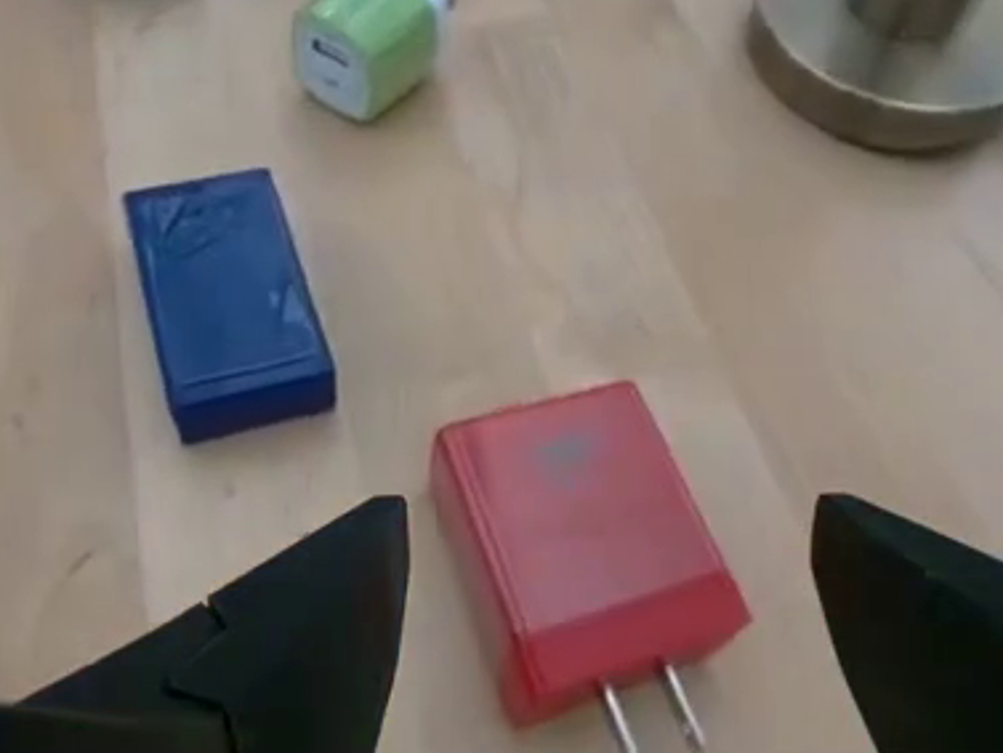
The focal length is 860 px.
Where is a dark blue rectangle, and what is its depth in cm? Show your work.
Location: (235, 323)
Endpoints: (151, 319), (307, 284)
Size in the image = √((307 − 151)² + (319 − 284)²) = 160 px
Physical size ≈ 3.3 cm
Distance = focal length × physical size / size in the image = 860 × 3.3 / 160 = 17.7 cm
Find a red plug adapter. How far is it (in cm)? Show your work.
Location: (607, 592)
Endpoints: (491, 619), (715, 542)
Size in the image = √((715 − 491)² + (619 − 542)²) = 237 px
Physical size ≈ 4.4 cm
Distance = focal length × physical size / size in the image = 860 × 4.4 / 237 = 16.0 cm
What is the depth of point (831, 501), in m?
0.103
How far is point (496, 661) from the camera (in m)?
0.156
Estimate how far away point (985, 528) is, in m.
0.203
